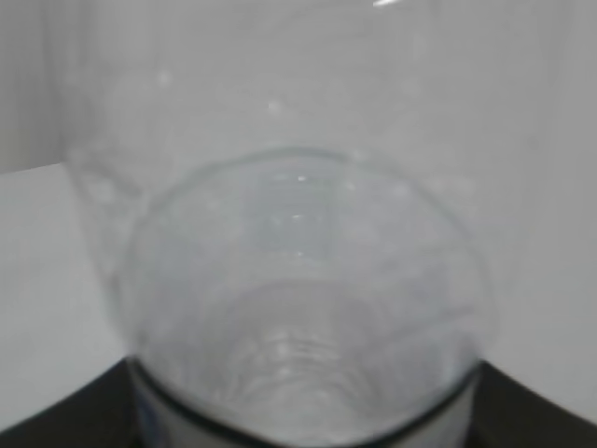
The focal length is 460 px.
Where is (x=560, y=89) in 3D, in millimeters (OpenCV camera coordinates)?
(178, -81, 316)

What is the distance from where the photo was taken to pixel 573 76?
1.016 ft

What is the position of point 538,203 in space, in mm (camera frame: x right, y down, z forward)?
(176, -2, 341)

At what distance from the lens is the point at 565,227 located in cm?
33.4

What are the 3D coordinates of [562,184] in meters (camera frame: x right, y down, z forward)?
(0.187, -0.016, 0.329)

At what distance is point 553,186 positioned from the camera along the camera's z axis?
0.333 m

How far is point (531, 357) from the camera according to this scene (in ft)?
1.064

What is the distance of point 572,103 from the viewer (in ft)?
1.029

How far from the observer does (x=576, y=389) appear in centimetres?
31.0

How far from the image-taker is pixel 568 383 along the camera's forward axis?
313mm

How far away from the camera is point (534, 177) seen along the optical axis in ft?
1.109

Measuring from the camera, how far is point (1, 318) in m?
0.348
